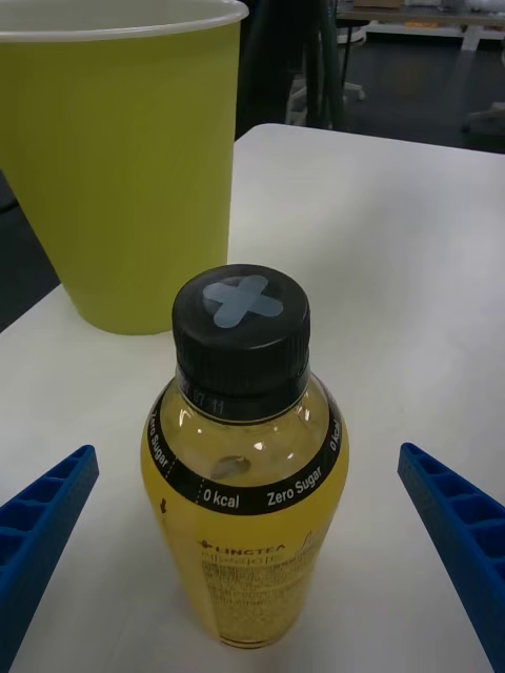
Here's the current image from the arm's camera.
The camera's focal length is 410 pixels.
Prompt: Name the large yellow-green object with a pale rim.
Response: A cup or bucket-like container

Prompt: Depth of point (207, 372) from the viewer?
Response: approx. 8.4 cm

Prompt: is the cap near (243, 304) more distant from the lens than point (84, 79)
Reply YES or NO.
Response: NO

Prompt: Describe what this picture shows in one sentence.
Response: A small bottle of yellow liquid with a black cap stands on a white table between two blue gripper fingers, with a large yellow-green container behind it.

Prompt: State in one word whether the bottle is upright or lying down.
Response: Upright

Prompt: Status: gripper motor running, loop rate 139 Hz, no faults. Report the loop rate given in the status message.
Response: 139 Hz

